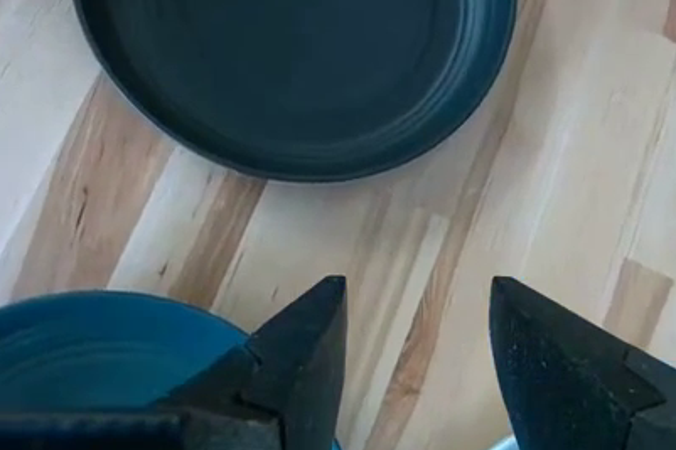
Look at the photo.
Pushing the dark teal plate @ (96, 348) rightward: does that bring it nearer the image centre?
Yes
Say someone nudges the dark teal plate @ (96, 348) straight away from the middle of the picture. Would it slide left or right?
Left
